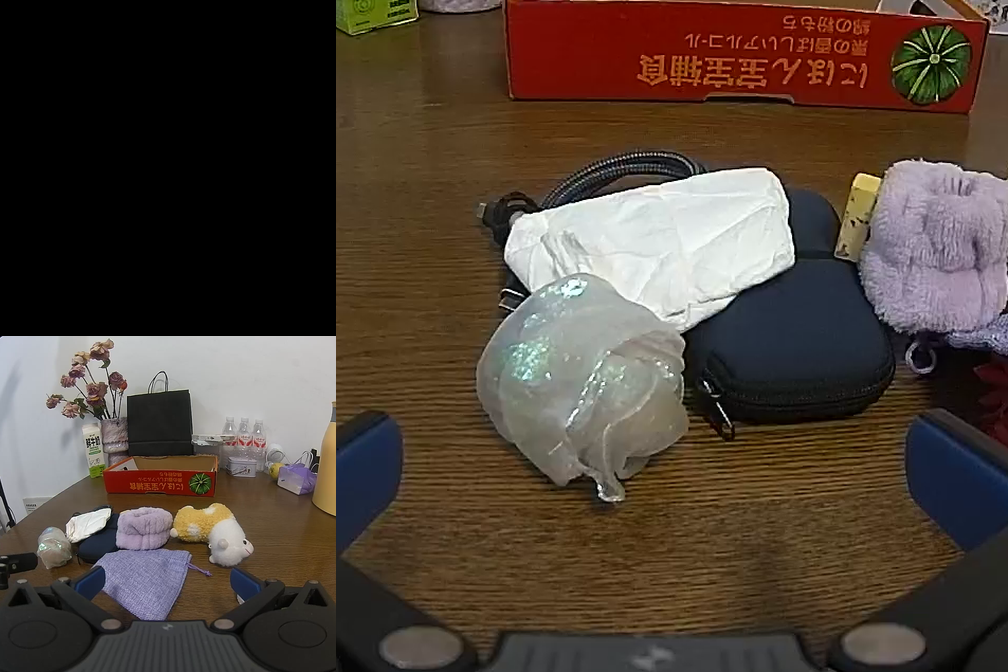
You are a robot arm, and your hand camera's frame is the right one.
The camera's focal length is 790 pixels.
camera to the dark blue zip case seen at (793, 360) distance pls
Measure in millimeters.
266 millimeters, roughly.
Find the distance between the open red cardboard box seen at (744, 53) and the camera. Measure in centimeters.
Around 51 centimeters.
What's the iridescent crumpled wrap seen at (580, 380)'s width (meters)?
Somewhere near 0.06 meters.
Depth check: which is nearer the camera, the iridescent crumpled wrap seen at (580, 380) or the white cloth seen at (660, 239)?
The iridescent crumpled wrap is closer.
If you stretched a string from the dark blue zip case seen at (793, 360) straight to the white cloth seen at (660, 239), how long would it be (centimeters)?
roughly 7 centimeters
